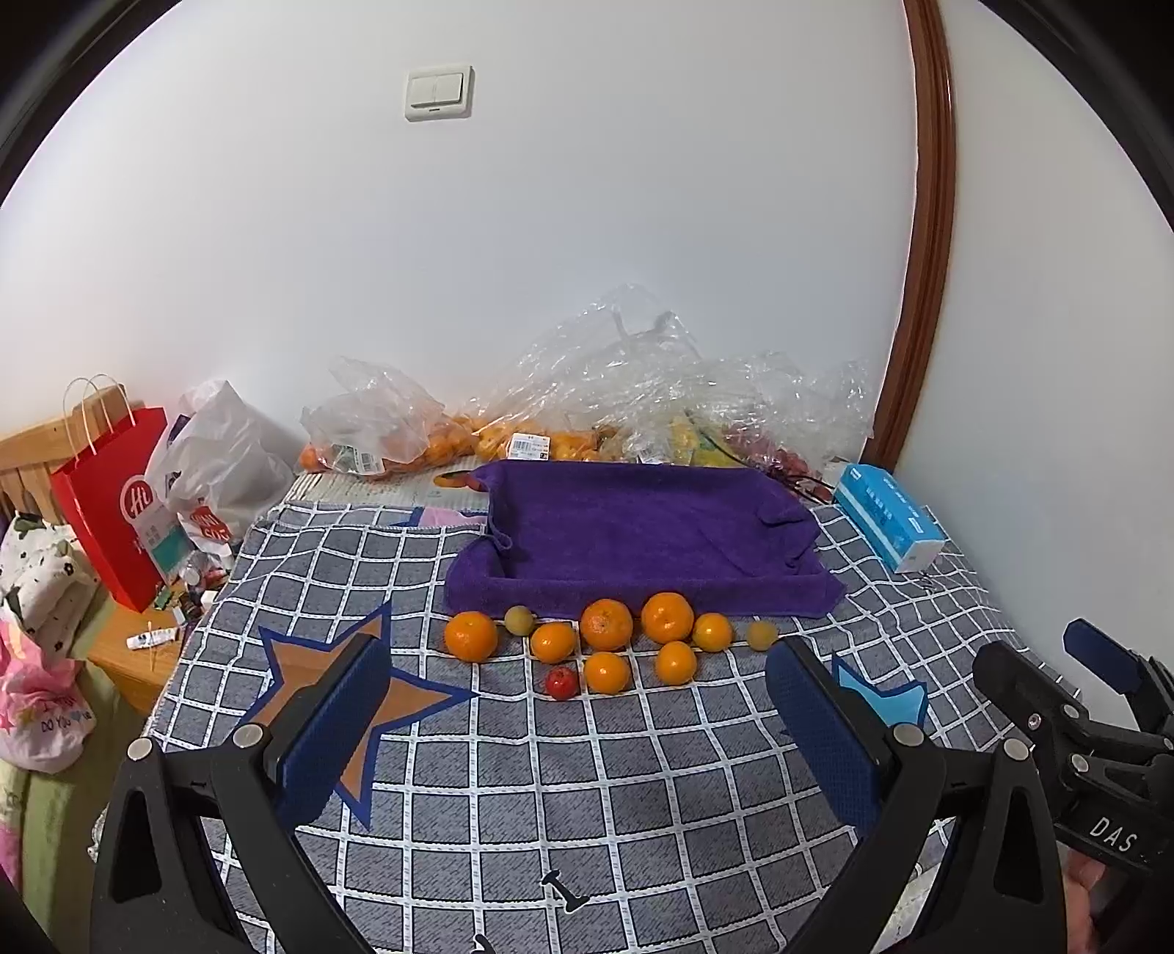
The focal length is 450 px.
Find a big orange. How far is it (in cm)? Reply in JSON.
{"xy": [471, 635], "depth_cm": 32.5}
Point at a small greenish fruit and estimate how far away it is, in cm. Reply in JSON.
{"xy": [520, 620], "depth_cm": 35.2}
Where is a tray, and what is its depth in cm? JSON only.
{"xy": [639, 528], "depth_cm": 49.1}
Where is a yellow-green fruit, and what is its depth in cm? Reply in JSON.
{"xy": [762, 635], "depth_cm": 35.6}
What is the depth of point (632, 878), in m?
0.200
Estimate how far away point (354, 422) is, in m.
0.405
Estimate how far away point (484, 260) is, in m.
0.522
